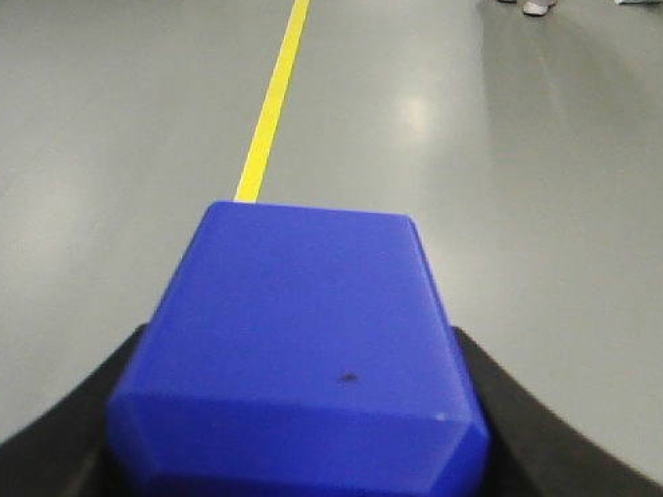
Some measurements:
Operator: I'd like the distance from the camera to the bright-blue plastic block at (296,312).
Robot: Approx. 9.9 cm.
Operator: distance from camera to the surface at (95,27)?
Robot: Approx. 221.4 cm.
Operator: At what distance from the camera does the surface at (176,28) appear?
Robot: Approx. 226.0 cm.
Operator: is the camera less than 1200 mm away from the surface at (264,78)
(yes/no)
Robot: No.
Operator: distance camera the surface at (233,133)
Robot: Approx. 185.1 cm.
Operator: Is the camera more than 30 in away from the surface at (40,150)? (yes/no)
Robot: Yes.
